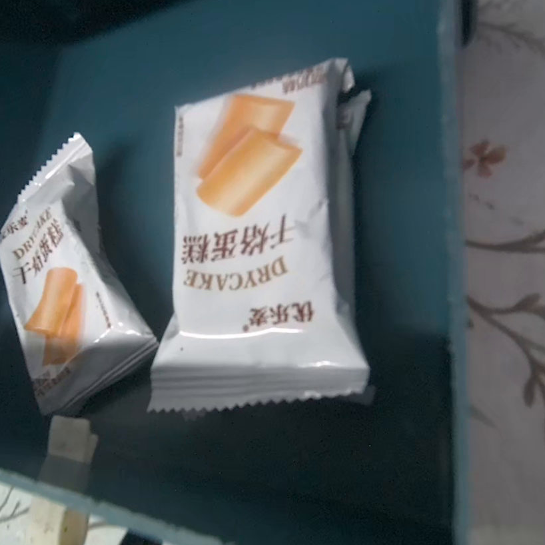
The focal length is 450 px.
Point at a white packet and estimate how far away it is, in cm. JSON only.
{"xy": [87, 340], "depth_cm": 14.2}
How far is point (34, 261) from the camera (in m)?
0.159
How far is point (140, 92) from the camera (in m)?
0.187
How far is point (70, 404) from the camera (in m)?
0.154
